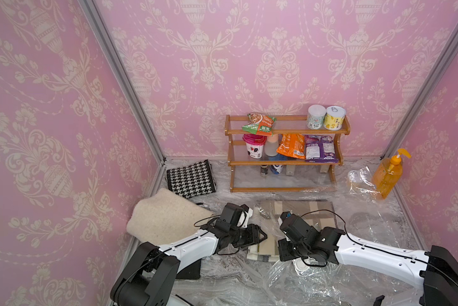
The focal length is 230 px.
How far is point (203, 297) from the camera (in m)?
0.811
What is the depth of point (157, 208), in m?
0.961
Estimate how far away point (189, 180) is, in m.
1.085
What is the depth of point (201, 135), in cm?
115.5
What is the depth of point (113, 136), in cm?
88.1
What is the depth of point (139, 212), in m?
0.957
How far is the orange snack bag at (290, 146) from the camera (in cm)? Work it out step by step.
Endpoints: (277, 146), (304, 146)
Physical size ≈ 12.3 cm
Apparent size = 304 − 277 = 27 px
Depth = focal length × physical size / apparent size = 230 × 12.3 / 27 = 104.8 cm
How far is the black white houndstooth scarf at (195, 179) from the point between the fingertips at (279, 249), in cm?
51.5
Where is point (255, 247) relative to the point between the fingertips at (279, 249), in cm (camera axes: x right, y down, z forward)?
-8.7, 1.0, 6.3
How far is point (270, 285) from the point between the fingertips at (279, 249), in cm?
13.4
